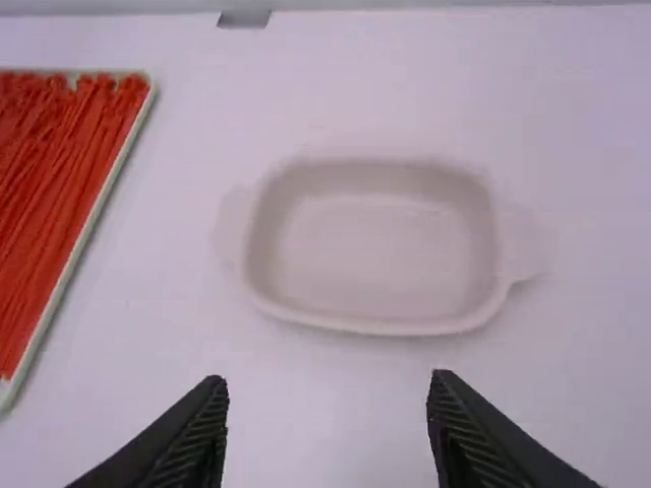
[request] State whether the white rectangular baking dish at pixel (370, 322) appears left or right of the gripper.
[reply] Right
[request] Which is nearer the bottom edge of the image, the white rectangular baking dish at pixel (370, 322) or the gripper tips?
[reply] The gripper tips
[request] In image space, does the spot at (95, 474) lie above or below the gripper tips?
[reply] Below
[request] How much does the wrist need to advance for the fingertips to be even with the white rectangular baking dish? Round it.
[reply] 6 inches
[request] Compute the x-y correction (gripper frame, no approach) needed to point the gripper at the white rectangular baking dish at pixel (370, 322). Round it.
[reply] 1 inch right; 4 inches down
